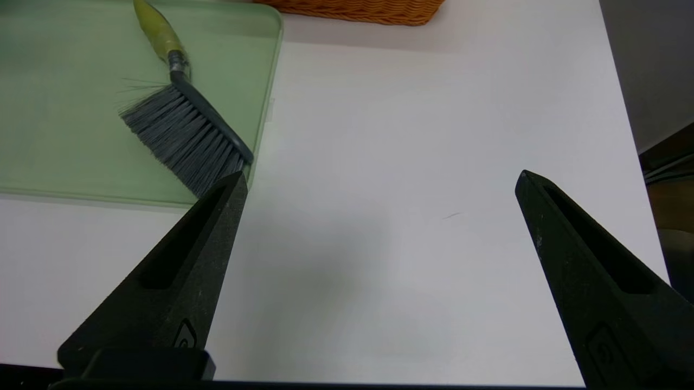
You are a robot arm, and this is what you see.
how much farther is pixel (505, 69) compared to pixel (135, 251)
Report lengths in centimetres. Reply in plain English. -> The depth of pixel (505, 69) minus the depth of pixel (135, 251) comes out to 9.3 cm.
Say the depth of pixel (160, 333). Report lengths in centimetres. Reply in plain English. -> In camera coordinates, pixel (160, 333) has a depth of 6.4 cm.
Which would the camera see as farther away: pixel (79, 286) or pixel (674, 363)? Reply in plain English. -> Of pixel (79, 286) and pixel (674, 363), the one farther from the camera is pixel (79, 286).
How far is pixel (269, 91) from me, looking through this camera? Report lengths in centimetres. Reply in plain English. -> The distance between the lens and pixel (269, 91) is 39.0 cm.
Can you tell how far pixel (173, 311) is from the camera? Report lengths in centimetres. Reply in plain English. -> By my estimate, pixel (173, 311) is 6.9 cm from the camera.
